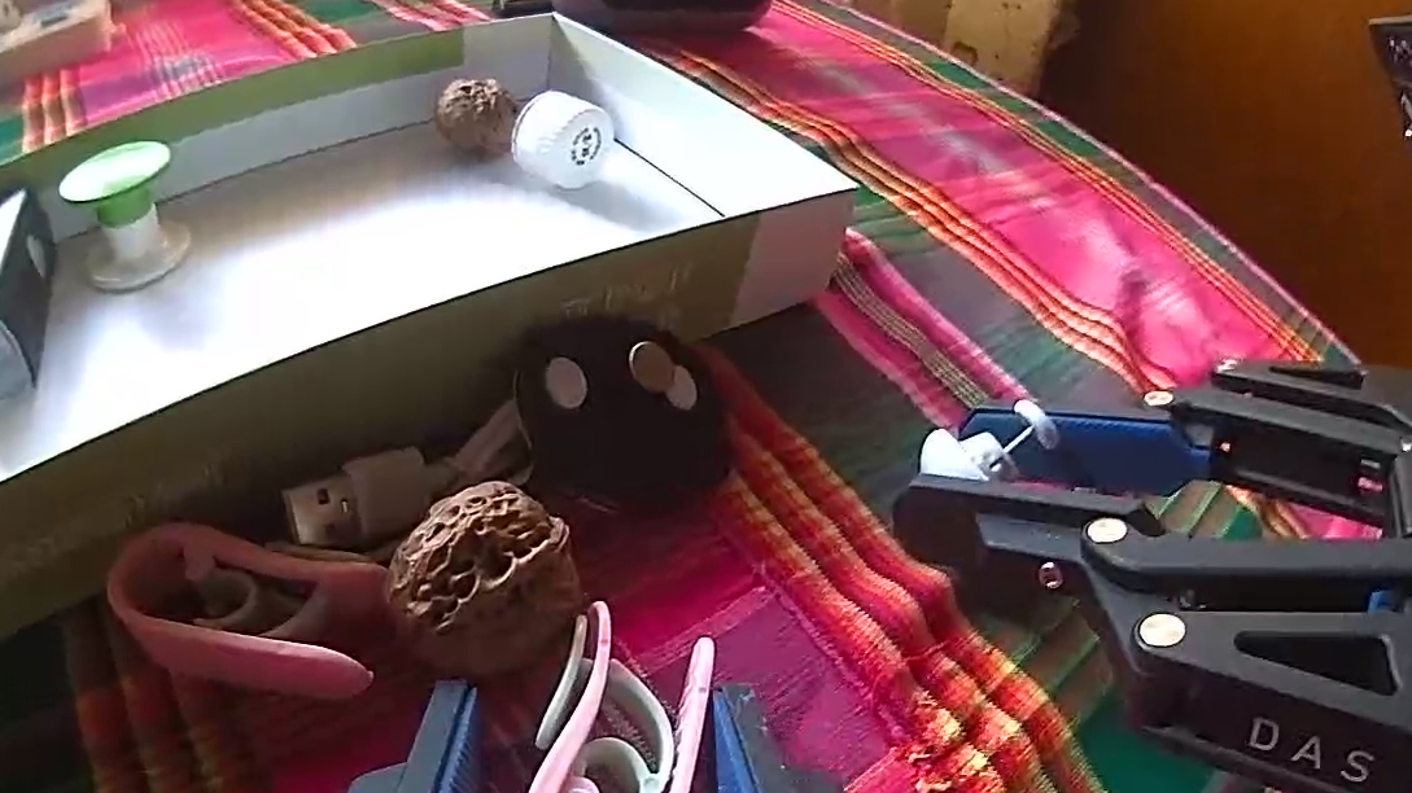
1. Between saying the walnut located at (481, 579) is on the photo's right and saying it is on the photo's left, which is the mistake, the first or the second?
The first.
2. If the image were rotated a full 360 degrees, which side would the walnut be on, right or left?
Left.
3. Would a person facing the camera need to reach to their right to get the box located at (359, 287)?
Yes.
